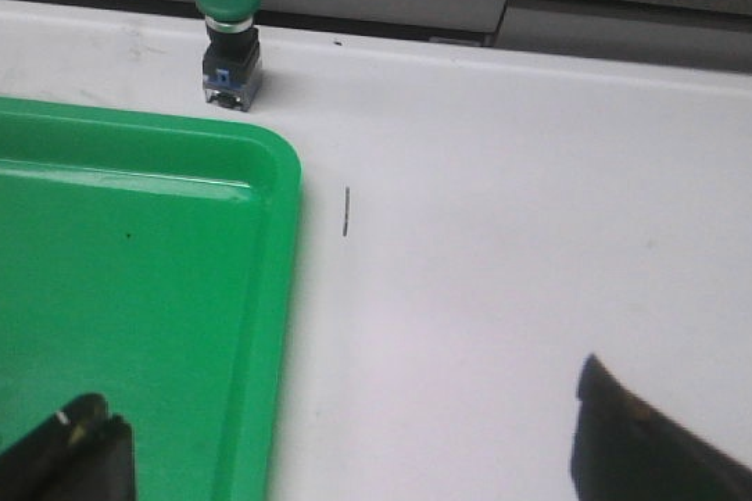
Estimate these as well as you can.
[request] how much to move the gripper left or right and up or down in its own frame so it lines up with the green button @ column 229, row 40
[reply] The gripper should go 6.9 centimeters left and 4.5 centimeters up.
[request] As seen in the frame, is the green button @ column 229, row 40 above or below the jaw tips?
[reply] In the frame, the green button @ column 229, row 40 is above the jaw tips.
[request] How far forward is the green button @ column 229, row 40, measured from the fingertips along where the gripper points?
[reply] About 33.7 centimeters.
